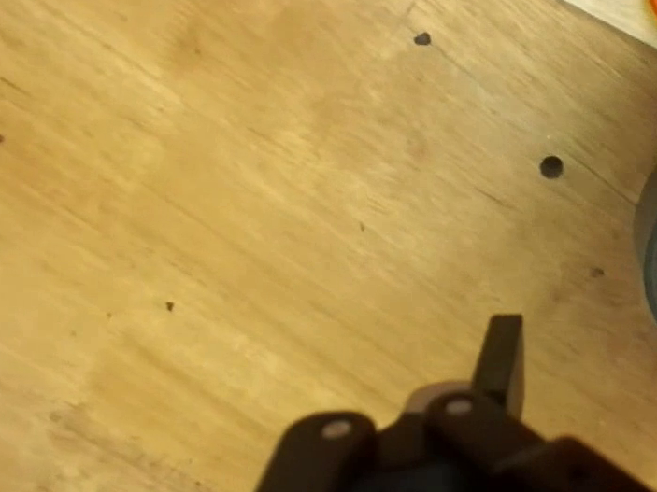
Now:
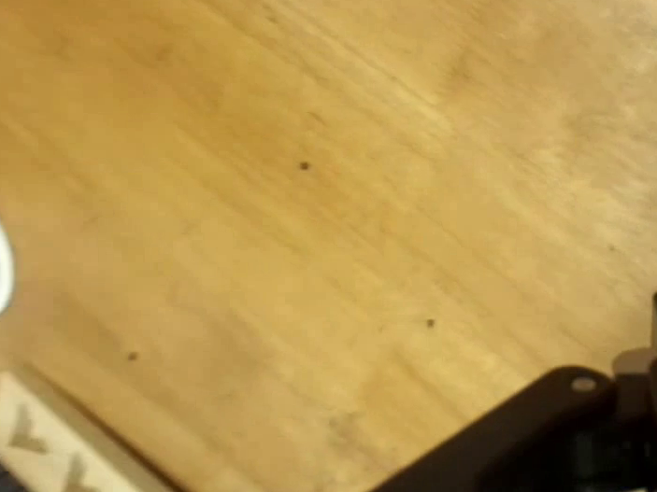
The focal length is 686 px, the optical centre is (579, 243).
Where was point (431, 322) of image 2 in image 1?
[170, 305]
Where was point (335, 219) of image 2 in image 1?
[42, 198]
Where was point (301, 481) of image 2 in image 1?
[19, 483]
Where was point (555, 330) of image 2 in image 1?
[309, 306]
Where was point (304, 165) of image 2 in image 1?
out of view
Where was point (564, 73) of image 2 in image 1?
[305, 54]
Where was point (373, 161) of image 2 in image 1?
[88, 135]
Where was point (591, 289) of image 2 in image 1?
[343, 266]
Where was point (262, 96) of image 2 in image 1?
out of view
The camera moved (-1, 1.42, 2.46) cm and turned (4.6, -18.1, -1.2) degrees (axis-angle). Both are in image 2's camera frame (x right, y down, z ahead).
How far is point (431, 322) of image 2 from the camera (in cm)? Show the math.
Same point in image 1: (170, 305)
Lens distortion: small
Corrected for the turn = (170, 305) rotated by (-4.6, 18.1, 1.2) degrees = (421, 345)
Shift in y = 345 - 322 = 23 px
Pixels from centre = 345 - 243 = 102 px
Depth = (focal length · move down - pixels from centre · move ahead) / shift = (686 · 1.42 - 102 · 2.46) / 23 = (974.12 - 250.92) / 23 = 723.2 / 23 = 31.4 cm
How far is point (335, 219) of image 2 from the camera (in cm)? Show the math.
Same point in image 1: (42, 198)
Lens distortion: small
Corrected for the turn = (42, 198) rotated by (-4.6, 18.1, 1.2) degrees = (331, 249)
Shift in y = 249 - 219 = 30 px
Pixels from centre = 249 - 243 = 6 px
Depth = (focal length · move down - pixels from centre · move ahead) / shift = (686 · 1.42 - 6 · 2.46) / 30 = (974.12 - 14.76) / 30 = 959.36 / 30 = 32.0 cm
